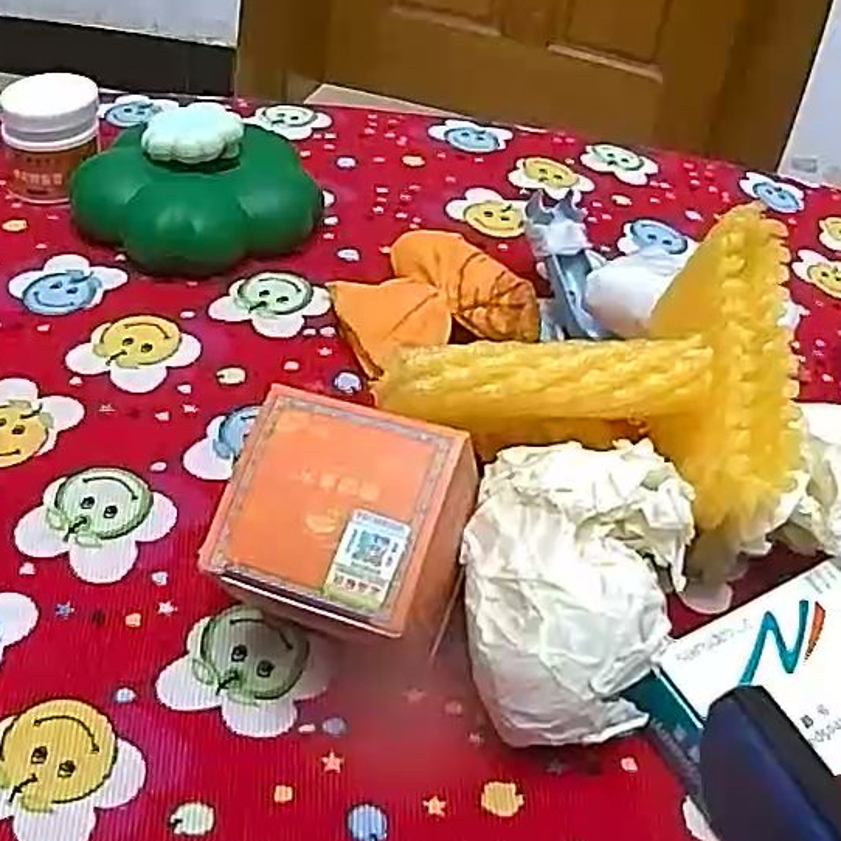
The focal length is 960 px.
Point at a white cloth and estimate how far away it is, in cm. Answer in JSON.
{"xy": [571, 537], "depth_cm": 19.2}
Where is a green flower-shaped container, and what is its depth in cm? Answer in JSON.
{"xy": [253, 200], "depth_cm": 34.1}
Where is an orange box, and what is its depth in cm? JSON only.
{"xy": [339, 523], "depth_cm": 18.6}
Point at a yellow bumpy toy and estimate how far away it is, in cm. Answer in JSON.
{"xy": [709, 384], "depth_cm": 21.0}
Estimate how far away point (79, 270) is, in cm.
33.1
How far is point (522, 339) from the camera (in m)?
0.302
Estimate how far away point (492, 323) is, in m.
0.304
